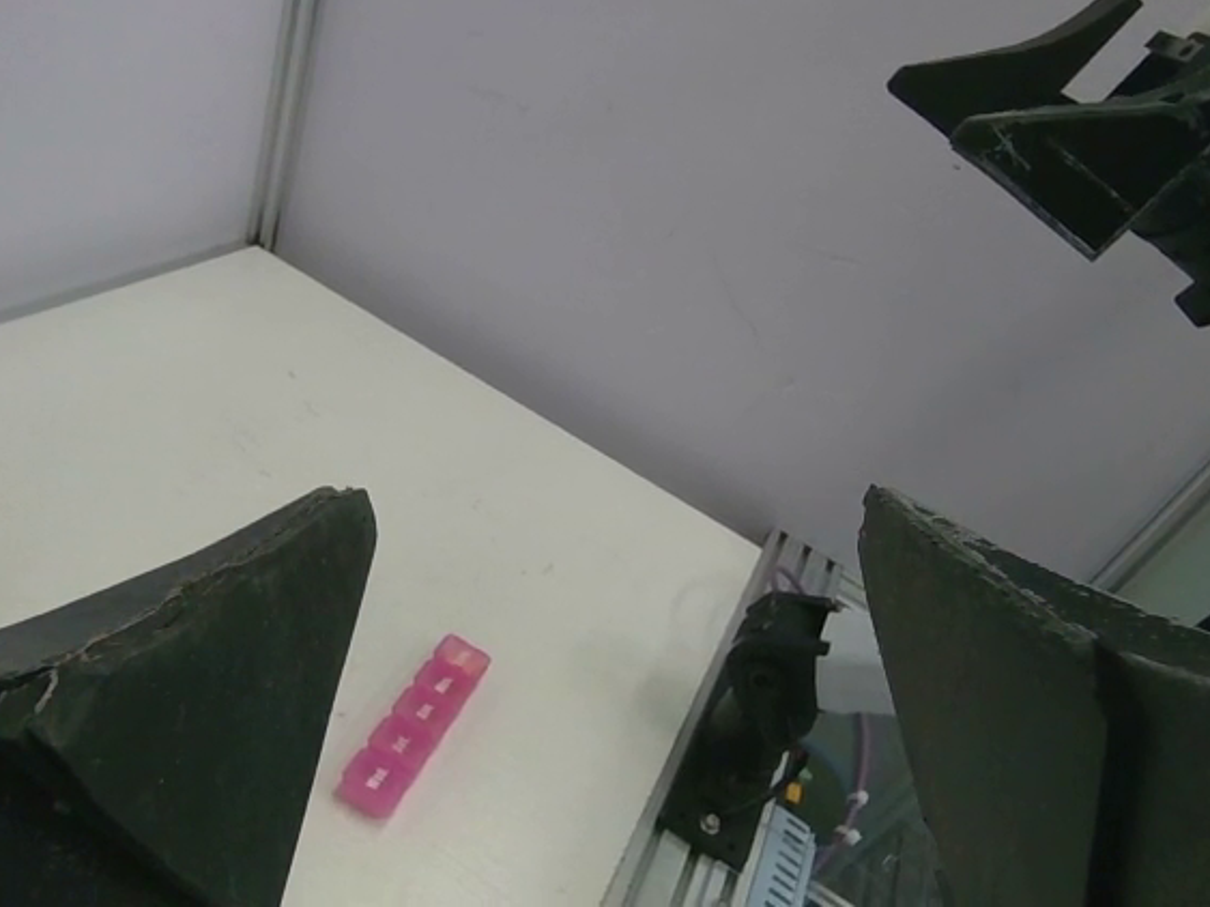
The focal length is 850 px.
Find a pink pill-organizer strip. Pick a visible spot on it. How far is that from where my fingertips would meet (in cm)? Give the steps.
Where the fingertips would meet: pixel (609, 502), depth: about 14.9 cm
Pink pill-organizer strip: pixel (377, 779), depth: about 52.7 cm
Ahead = object depth - fingertip depth = 52.7 - 14.9 = 37.8 cm
Right of the fingertips: about -14.6 cm
Down from the fingertips: about 22.1 cm
Straight-line distance = sqrt(ahead^2 + right^2 + down^2) = sqrt(37.8^2 + (-14.6)^2 + 22.1^2) = 46.2 cm
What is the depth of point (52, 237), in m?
0.80
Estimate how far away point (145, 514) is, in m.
0.65
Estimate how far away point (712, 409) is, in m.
0.91
